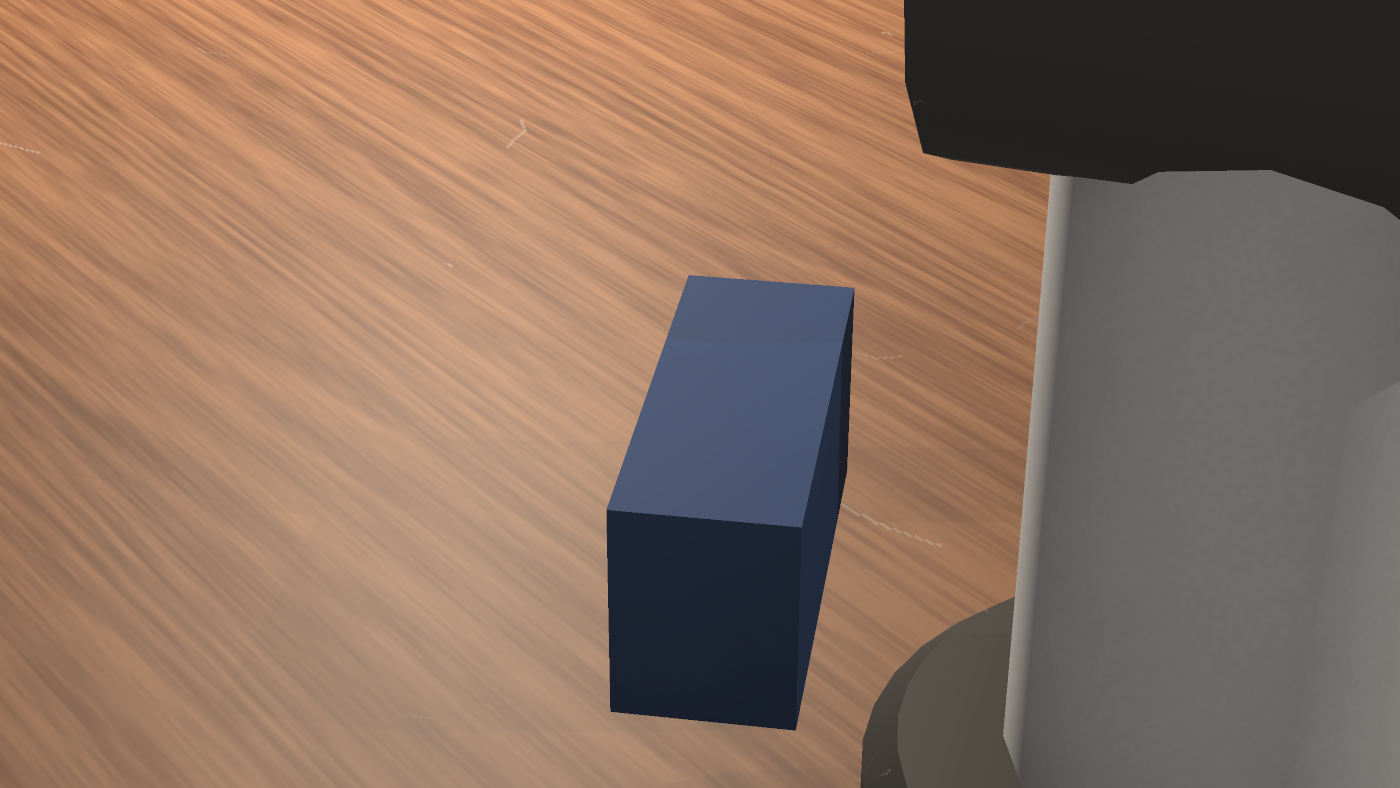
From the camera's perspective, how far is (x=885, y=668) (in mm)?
350

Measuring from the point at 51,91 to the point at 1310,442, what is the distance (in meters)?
0.368

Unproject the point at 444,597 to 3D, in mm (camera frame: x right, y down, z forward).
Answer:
(-39, 31, 365)

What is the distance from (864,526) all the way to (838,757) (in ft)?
0.190

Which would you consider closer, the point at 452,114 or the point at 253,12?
the point at 452,114

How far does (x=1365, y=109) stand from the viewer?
206 mm

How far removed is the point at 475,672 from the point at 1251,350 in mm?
155

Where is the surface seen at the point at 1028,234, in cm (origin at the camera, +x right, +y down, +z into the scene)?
(6.4, -3.1, 47.1)

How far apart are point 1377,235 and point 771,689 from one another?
0.138m

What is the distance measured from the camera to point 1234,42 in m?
0.206

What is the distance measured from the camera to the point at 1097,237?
23.3 cm

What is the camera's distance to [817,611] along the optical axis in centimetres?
35.8

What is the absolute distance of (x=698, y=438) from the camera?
33.9cm

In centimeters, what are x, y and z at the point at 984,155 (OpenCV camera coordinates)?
(2.7, -2.3, 23.0)

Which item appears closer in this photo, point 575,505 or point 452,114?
point 575,505

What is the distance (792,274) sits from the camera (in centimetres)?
45.6

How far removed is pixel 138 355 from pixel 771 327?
0.416 feet

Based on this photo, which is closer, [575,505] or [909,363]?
[575,505]

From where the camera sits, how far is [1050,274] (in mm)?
247

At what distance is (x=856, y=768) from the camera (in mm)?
330

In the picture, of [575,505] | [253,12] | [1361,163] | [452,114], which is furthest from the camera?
[253,12]

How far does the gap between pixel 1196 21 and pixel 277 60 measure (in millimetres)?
369

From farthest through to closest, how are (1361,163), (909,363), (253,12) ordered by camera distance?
(253,12), (909,363), (1361,163)
